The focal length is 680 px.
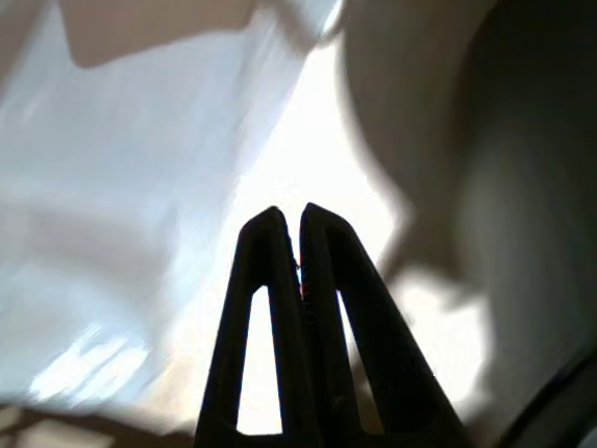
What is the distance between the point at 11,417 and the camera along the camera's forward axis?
0.543 metres

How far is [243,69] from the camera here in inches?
14.41

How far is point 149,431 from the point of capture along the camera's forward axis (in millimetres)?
548

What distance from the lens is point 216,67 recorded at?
0.366 m

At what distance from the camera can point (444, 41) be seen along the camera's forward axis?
35.4cm
